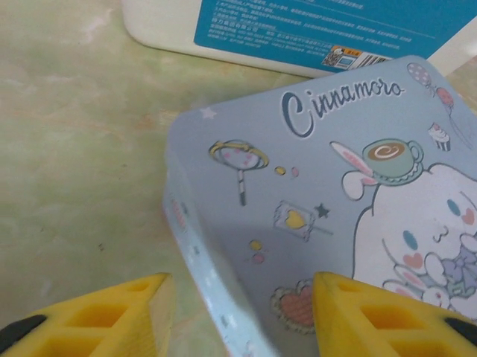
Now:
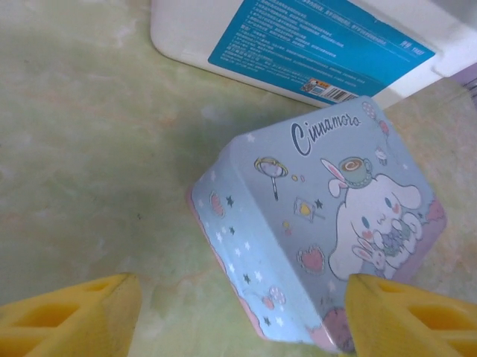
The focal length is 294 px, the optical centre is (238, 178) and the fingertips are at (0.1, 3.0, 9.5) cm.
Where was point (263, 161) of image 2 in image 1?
[226, 146]
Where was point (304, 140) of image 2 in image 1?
[303, 116]
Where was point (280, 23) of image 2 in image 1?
out of view
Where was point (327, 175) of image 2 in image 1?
[341, 166]
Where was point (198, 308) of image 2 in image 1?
out of view
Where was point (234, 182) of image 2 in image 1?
[179, 179]
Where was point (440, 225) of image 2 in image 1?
out of view
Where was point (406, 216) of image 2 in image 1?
out of view
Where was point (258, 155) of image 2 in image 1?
[218, 138]
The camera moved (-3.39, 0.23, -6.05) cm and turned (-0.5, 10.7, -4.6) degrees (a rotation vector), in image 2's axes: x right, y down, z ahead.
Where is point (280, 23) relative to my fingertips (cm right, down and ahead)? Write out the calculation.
Match in image 1: out of view, so can't triangulate
Depth by eye ≈ 22.2 cm
Right of the camera = (x − centre x) × depth ÷ focal length = (280 − 238) × 22.2 ÷ 294 = 3.2 cm
Down from the camera = (y − centre y) × depth ÷ focal length = (23 − 178) × 22.2 ÷ 294 = -11.7 cm
From the fingertips = (right, down, depth) − fingertips = (3.2, -11.7, 22.2) − (0.1, 3.0, 9.5) = (3.1, -14.7, 12.7) cm
Between the fingers? no
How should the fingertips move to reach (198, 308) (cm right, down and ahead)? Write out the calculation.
Match in image 1: out of view, so can't triangulate
Depth by eye ≈ 19.0 cm
Right of the camera = (x − centre x) × depth ÷ focal length = (198 − 238) × 19.0 ÷ 294 = -2.6 cm
Down from the camera = (y − centre y) × depth ÷ focal length = (308 − 178) × 19.0 ÷ 294 = 8.4 cm
From the fingertips = (right, down, depth) − fingertips = (-2.6, 8.4, 19.0) − (0.1, 3.0, 9.5) = (-2.7, 5.4, 9.5) cm
Between the fingers? no
